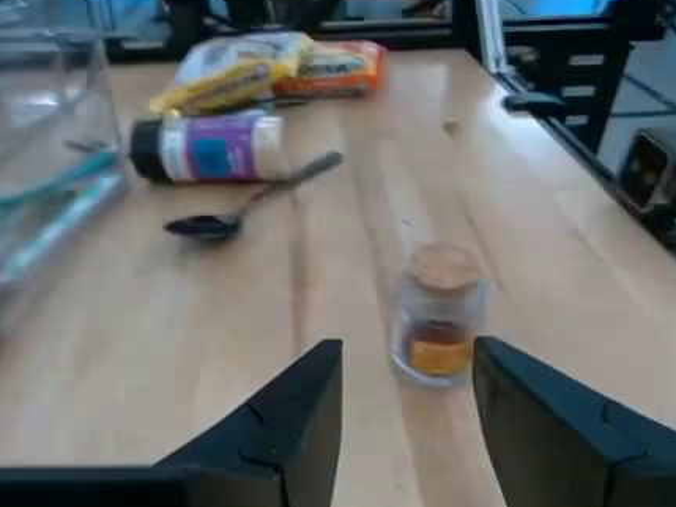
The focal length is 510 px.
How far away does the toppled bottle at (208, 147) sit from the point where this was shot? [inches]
Approx. 14.5 inches.
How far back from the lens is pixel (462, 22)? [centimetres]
Approx. 66.5 centimetres.
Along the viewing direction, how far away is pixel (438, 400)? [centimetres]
Approx. 22.4 centimetres.
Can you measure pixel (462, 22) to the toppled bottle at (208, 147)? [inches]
Approx. 17.8 inches.
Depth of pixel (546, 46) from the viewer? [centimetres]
Approx. 68.8 centimetres.
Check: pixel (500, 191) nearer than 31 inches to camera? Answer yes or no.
Yes.
